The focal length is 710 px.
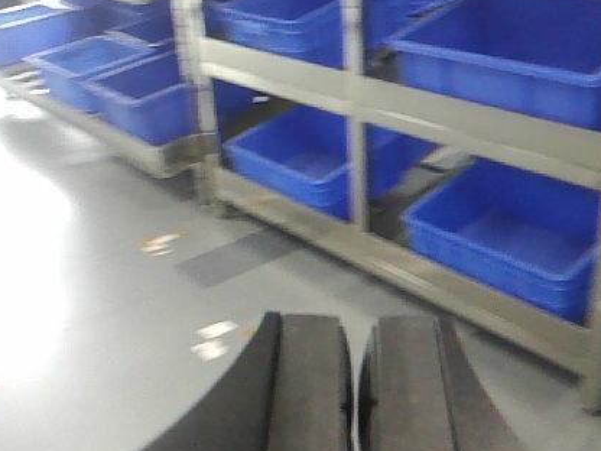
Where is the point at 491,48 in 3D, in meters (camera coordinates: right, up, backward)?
(0.476, 0.441, -1.758)

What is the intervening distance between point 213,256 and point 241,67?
0.567 metres

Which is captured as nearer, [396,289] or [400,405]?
[400,405]

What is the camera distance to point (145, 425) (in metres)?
1.557

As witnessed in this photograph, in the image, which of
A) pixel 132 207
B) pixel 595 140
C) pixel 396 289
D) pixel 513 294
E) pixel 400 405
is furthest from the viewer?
pixel 132 207

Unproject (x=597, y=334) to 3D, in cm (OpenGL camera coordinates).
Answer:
(51.5, -18.9, -123.3)

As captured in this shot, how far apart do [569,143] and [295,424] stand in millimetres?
1248

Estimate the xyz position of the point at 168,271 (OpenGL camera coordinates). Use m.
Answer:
(-0.377, -0.129, -2.070)

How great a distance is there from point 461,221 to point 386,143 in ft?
1.103

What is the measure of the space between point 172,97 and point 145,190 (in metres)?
0.410

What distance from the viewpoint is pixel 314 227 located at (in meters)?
1.956

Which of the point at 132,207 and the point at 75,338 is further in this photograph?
the point at 132,207

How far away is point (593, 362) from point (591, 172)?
342 millimetres

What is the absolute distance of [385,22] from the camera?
1912 mm

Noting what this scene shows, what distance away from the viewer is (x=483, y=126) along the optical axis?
138.1cm

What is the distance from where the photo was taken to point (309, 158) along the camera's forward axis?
2.309 meters

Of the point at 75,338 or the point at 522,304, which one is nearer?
the point at 522,304

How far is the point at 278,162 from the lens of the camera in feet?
7.266

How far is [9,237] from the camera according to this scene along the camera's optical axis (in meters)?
2.360

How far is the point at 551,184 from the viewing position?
160.2cm

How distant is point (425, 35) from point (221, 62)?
0.693 metres

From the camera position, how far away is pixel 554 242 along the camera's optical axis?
1.629m

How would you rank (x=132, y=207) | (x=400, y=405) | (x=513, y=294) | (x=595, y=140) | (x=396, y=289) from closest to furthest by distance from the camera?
1. (x=400, y=405)
2. (x=595, y=140)
3. (x=513, y=294)
4. (x=396, y=289)
5. (x=132, y=207)
